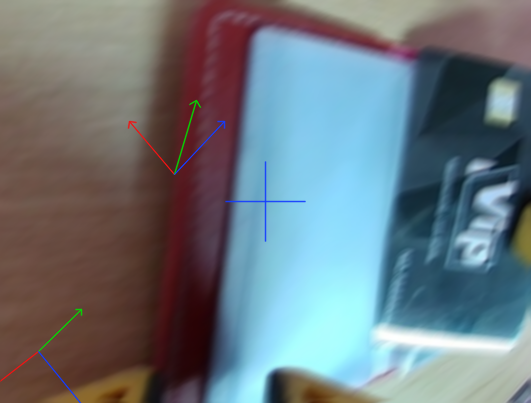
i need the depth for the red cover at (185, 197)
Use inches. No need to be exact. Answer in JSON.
{"answer_in": 4}
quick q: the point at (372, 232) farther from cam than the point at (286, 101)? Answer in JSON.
{"answer": true}
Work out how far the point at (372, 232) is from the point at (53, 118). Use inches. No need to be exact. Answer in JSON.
{"answer_in": 3}
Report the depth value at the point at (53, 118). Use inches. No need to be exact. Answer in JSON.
{"answer_in": 3}
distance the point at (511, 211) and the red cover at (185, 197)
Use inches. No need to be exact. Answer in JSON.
{"answer_in": 4}
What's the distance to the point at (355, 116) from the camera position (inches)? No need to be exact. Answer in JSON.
{"answer_in": 4}
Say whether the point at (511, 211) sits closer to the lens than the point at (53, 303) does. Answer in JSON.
{"answer": false}
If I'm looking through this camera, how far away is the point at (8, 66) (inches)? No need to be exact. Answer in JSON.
{"answer_in": 3}
